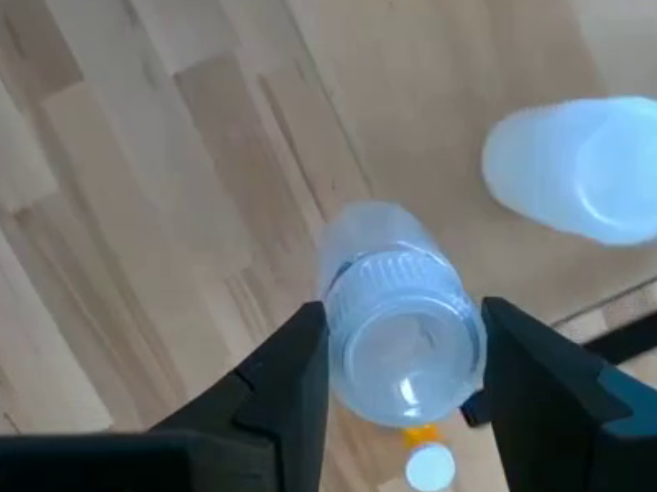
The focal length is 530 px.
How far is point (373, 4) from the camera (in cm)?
16.2
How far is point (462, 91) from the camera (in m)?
0.168
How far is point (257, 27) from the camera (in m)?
0.304
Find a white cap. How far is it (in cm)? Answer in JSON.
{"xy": [431, 463], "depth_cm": 28.5}
